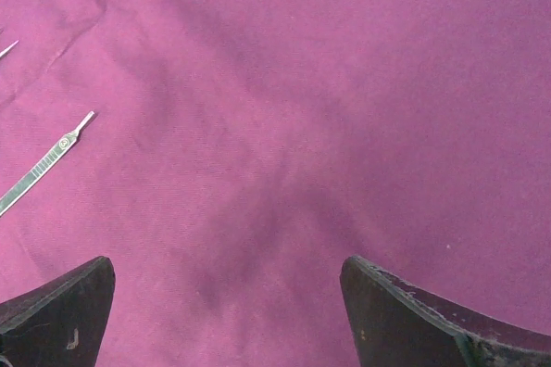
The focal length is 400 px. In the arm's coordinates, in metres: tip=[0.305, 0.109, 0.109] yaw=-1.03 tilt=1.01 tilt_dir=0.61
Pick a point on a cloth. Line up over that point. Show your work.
Cloth: at (376, 123)
Spot straight below the gripper: (247, 266)
Error right in the picture ≈ 0.084 m
Error up in the picture ≈ 0.089 m
Picture right, in the arm's axes = (cos(yaw), sin(yaw)) = (cos(-1.03), sin(-1.03)) = (0.515, -0.857)
Picture up, in the arm's axes = (-sin(yaw), cos(yaw)) = (0.857, 0.515)
Move = error right × picture right + error up × picture up = 0.084 × (0.515, -0.857) + 0.089 × (0.857, 0.515) = (0.120, -0.026) m
New position = tip + move = (0.305, 0.109) + (0.120, -0.026) = (0.425, 0.083) m
Length of the move = √(0.120² + (-0.026)²) = 0.123 m
Lined up before the move (within 0.02 m)? 0.123 ≥ 0.02, so no
